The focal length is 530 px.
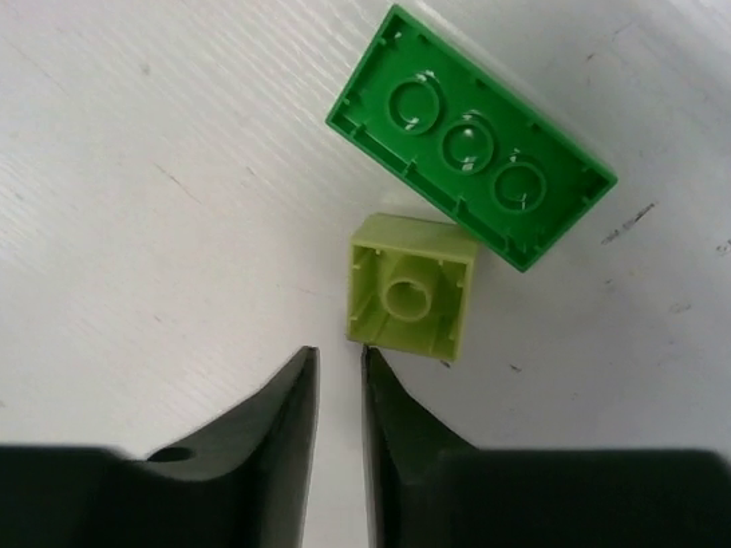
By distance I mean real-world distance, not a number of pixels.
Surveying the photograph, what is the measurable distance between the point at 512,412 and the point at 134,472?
0.153 m

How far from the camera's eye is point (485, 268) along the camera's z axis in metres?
0.151

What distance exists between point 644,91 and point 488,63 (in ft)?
0.118

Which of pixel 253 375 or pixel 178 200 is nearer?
pixel 178 200

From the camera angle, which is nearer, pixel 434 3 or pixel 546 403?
pixel 434 3

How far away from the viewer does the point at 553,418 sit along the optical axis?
0.168 metres

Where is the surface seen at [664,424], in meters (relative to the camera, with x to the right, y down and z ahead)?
(0.091, 0.046, 0.157)

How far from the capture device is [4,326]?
233 mm

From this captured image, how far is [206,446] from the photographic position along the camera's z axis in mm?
78

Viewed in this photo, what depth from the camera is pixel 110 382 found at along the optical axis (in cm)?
22.8

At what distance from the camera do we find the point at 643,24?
4.53 inches

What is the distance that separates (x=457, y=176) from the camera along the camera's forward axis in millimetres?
134

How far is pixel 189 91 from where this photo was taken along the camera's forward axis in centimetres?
15.4

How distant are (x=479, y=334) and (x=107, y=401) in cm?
17.5

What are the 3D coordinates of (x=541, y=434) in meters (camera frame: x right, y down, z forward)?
(0.059, 0.054, 0.172)

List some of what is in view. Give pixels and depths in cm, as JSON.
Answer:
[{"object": "small yellow-green brick", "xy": [410, 287], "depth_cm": 14.0}, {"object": "long green brick", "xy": [471, 137], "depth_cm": 12.7}]

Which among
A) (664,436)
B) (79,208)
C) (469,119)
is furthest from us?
(79,208)

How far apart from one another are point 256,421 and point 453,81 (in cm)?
8.7
